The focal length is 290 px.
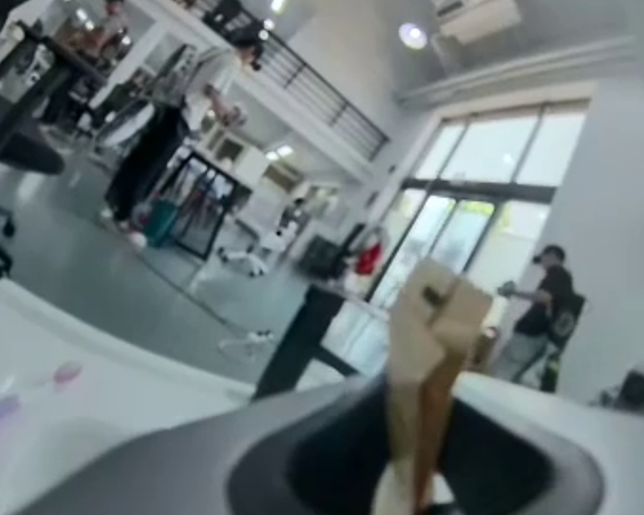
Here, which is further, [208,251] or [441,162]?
[441,162]

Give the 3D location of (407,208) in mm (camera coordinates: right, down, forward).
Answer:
(1519, -897, 4930)

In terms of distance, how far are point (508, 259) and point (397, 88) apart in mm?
4594

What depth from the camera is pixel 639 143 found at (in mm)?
1585

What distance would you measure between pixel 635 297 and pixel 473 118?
4.404 m

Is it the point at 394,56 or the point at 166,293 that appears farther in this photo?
the point at 394,56

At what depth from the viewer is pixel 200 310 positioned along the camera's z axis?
1664mm

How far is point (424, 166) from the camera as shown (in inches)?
200.45

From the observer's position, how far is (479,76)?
381.5cm

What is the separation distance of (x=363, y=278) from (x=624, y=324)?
11.938ft

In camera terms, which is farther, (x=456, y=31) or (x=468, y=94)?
(x=468, y=94)

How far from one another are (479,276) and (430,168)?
262.5cm

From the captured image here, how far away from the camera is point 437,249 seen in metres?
3.982

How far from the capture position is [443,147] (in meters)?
4.873

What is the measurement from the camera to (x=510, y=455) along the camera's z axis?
0.186ft

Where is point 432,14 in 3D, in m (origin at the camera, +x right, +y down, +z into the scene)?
(1.794, -4.656, 4.020)

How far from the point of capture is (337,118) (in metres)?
5.620

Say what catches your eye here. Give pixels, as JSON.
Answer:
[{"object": "packet", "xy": [426, 377]}]
